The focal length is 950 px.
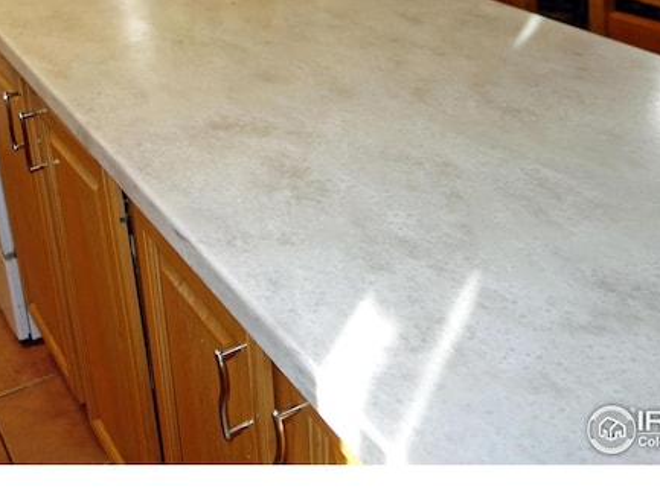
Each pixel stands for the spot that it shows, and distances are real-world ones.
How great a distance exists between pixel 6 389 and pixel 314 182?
1.34 meters

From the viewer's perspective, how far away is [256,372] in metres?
0.93

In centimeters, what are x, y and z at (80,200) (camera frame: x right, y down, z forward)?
(-37, -7, 140)

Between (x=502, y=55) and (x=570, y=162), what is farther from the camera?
(x=502, y=55)

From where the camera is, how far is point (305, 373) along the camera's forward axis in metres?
0.76

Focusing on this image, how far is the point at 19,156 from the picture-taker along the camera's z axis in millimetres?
1725

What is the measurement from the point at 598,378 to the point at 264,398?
34cm

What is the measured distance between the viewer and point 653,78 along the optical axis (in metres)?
1.24

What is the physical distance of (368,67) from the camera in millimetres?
1311

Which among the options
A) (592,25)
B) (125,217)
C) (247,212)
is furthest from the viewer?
(592,25)

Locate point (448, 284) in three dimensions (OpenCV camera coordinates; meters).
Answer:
(0.10, 0.03, 0.84)

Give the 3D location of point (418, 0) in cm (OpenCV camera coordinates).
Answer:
(15, -41, 158)

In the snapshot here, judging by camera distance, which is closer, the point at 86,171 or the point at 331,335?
the point at 331,335

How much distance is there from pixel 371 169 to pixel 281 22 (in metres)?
0.56

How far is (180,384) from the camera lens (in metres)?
1.21

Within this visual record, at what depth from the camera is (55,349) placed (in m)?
1.94

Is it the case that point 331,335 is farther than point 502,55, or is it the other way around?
point 502,55

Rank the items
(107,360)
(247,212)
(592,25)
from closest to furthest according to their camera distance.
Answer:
(247,212) → (107,360) → (592,25)

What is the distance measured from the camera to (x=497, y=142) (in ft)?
3.54

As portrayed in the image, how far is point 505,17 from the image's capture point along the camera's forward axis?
149 cm

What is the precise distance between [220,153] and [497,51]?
484 millimetres

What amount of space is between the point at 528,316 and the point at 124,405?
89 cm

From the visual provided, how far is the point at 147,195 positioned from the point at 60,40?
570mm
